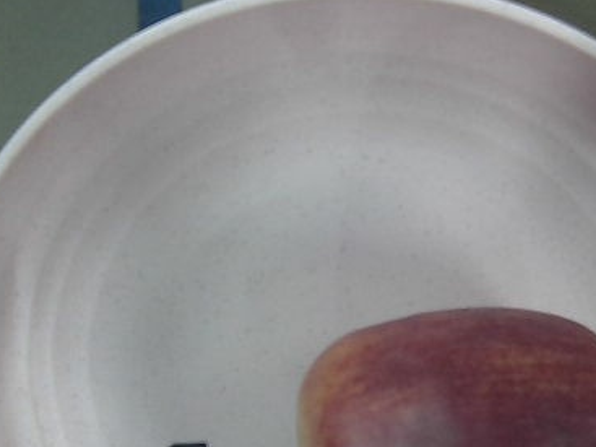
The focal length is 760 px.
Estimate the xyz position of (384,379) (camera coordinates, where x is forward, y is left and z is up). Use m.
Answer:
(0.136, -0.016, -0.028)

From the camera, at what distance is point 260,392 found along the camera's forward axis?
19.5 centimetres

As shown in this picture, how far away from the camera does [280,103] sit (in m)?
0.172

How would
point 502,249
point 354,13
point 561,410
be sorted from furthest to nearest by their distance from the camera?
point 502,249 → point 354,13 → point 561,410

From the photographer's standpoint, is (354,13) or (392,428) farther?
(354,13)

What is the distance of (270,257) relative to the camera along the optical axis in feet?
0.612

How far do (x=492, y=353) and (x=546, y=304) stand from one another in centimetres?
5.6

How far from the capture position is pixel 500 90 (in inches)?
6.40

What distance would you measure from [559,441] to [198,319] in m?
0.099

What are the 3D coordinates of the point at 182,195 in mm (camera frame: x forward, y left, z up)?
(183, 27, 6)

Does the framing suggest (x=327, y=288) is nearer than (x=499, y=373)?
No

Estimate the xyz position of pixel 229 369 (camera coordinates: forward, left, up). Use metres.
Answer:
(0.195, 0.017, -0.037)

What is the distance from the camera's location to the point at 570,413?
0.124 m

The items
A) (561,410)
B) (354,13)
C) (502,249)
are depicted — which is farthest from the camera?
(502,249)

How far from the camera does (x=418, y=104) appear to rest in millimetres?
170

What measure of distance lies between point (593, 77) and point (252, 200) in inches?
3.19

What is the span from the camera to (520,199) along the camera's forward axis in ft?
0.575

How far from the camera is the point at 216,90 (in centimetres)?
16.8

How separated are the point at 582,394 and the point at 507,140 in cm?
6.5

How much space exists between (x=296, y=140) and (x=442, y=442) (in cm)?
8.0

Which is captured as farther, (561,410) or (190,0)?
(190,0)

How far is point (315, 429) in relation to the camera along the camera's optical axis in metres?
0.143
